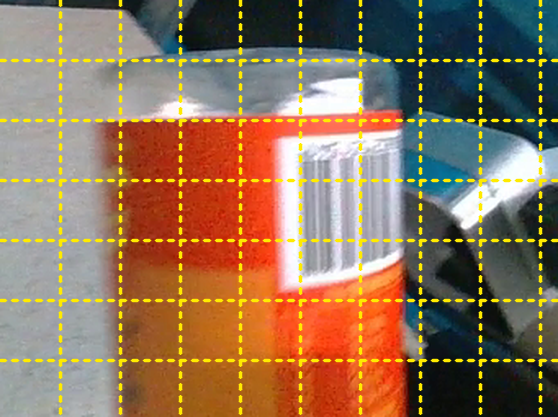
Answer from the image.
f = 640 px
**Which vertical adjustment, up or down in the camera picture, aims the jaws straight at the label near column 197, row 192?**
Up

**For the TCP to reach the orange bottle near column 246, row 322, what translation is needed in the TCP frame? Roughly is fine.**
Left: 6 millimetres / up: 7 millimetres / forward: 10 millimetres

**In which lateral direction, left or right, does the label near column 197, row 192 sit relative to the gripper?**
Left

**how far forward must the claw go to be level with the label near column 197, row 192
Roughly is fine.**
18 millimetres

